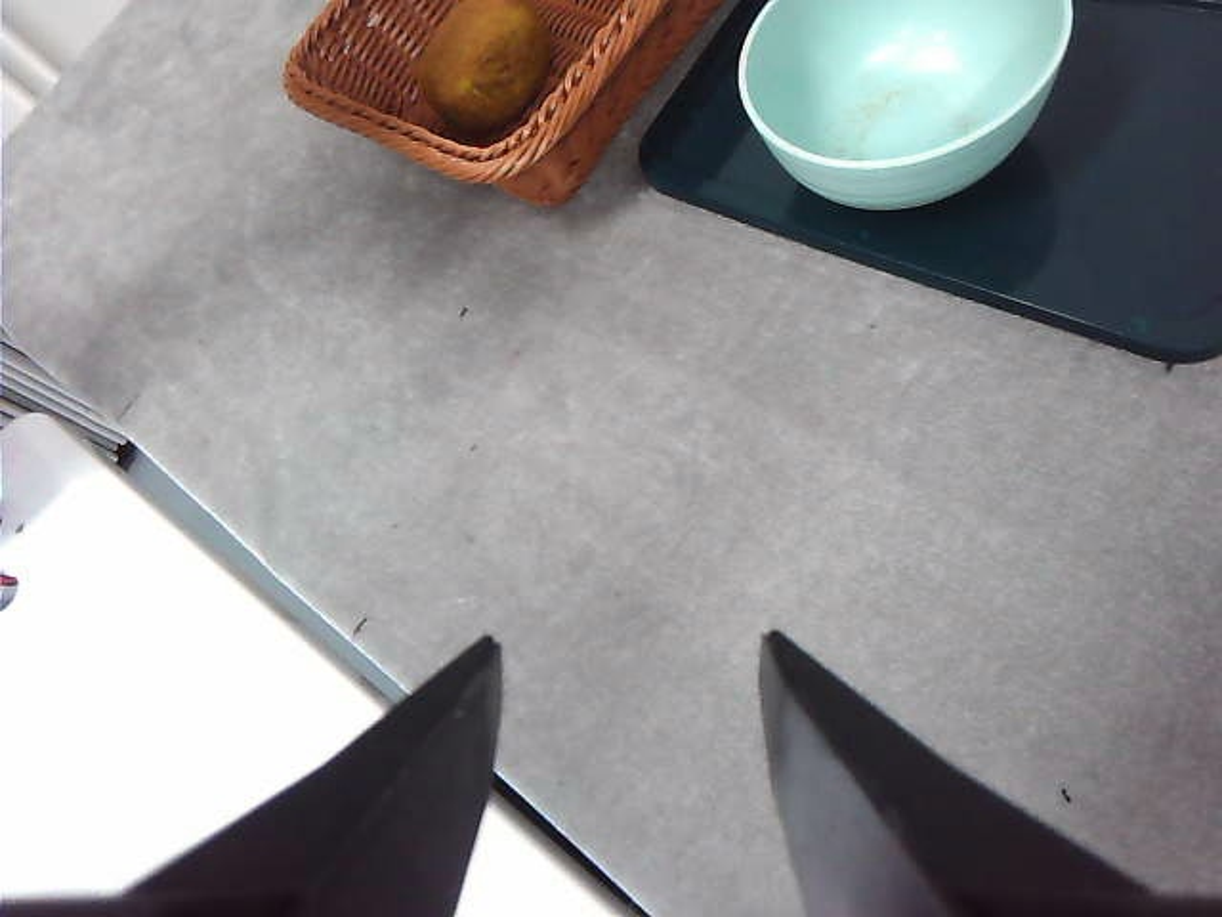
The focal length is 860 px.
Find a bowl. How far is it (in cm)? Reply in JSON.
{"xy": [888, 104], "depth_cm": 37.4}
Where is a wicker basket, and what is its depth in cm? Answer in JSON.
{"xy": [350, 77], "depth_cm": 47.1}
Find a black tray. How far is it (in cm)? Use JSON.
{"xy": [1089, 237], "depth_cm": 32.4}
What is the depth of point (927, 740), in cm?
27.9
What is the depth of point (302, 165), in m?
0.52
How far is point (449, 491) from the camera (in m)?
0.38
